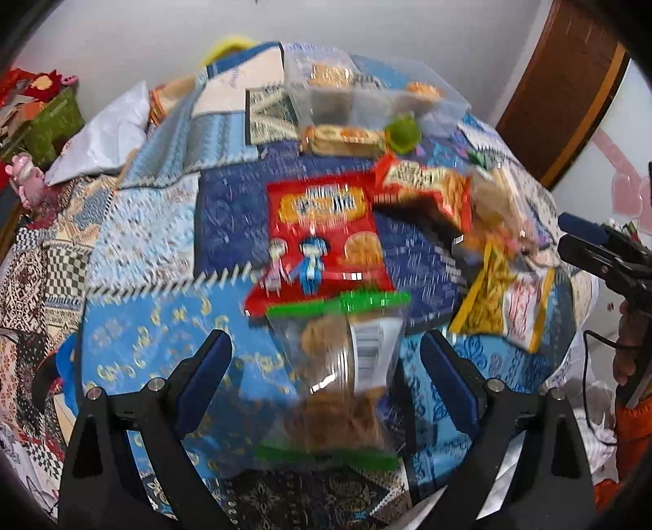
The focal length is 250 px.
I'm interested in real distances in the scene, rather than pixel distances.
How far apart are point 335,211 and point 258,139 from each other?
18.3 centimetres

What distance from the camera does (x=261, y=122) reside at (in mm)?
303

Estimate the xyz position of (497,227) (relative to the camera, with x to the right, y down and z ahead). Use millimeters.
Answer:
(147, -30, 178)

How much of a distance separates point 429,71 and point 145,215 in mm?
486

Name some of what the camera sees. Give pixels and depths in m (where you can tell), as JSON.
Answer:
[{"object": "green-edged clear bag", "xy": [342, 362]}, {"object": "quilted bed", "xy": [135, 228], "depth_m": 0.197}]

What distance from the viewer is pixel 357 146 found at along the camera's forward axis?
251 millimetres

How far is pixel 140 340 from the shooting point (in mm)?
140

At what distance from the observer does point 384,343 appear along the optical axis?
0.12 metres

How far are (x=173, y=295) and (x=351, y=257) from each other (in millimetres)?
137

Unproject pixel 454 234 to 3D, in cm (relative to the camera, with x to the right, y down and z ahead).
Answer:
(10.3, -2.3, 18.1)

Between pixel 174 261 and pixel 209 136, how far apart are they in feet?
0.64

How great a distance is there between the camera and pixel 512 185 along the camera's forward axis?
21.1 cm

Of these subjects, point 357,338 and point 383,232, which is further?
point 383,232

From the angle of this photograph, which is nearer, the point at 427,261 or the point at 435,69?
the point at 427,261

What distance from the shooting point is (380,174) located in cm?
21.4

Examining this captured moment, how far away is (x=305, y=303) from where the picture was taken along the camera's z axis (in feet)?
0.46

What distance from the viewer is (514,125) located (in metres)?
1.42
